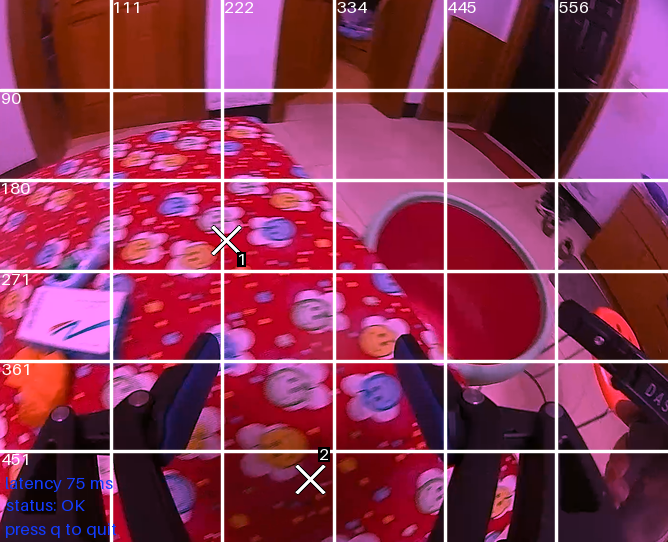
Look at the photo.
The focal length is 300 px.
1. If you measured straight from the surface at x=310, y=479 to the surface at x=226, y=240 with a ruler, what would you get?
About 19.3 centimeters
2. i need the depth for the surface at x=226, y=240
About 24.0 centimeters
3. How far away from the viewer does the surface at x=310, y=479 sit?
About 14.4 centimeters
